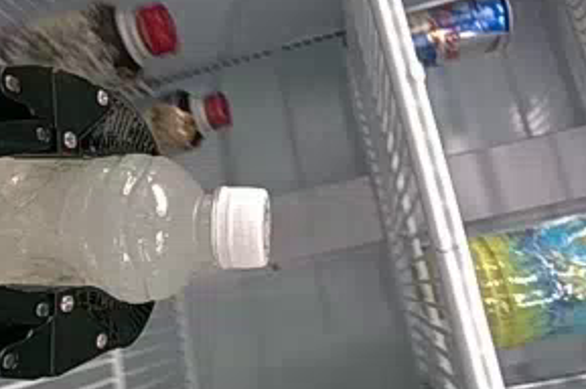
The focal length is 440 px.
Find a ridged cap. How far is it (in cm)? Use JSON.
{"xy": [242, 227], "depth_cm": 15.5}
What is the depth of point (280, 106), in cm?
61.2
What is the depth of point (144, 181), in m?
0.145
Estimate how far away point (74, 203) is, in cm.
14.0
